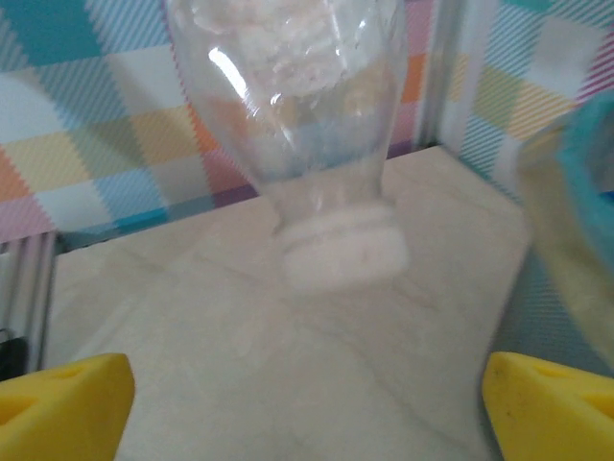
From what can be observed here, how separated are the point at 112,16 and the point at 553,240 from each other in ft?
1.77

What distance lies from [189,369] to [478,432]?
12.17 inches

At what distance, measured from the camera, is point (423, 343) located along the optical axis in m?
0.44

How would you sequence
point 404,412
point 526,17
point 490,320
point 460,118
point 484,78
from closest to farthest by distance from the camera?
point 404,412 < point 490,320 < point 526,17 < point 484,78 < point 460,118

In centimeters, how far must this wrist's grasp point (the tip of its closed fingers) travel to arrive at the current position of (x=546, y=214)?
15.2

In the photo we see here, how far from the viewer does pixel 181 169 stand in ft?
2.10

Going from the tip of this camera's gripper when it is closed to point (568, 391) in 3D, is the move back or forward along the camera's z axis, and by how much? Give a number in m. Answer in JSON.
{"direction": "back", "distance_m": 0.023}

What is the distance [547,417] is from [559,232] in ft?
0.42

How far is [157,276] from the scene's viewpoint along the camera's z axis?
0.54 meters

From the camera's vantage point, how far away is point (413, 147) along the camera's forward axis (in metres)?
0.81

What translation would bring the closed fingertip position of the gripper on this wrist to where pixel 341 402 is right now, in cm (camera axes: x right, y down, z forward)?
(3.9, 14.3, 29.9)

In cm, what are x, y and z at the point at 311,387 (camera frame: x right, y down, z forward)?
(1.0, 16.7, 40.5)

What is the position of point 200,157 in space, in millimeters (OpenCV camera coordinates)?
(-173, -126, 642)

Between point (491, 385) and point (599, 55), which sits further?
point (599, 55)

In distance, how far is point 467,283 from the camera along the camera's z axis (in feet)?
1.62

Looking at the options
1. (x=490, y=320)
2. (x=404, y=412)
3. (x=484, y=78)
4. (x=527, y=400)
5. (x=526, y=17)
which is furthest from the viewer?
(x=484, y=78)

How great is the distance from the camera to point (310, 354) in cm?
43.4

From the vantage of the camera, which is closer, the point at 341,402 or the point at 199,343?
the point at 341,402

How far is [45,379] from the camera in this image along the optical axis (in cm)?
7.5

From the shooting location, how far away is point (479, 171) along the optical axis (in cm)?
70.1

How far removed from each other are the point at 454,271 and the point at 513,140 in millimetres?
265

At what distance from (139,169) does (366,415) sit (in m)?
0.50

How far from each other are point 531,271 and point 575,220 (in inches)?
3.94

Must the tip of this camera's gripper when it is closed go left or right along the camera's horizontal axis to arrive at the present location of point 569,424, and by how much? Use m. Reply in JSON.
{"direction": "right", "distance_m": 0.045}

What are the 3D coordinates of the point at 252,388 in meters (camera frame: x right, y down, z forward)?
(-0.054, 0.170, 0.408)

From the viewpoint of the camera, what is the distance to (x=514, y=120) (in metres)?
0.60

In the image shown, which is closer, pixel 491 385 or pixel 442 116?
pixel 491 385
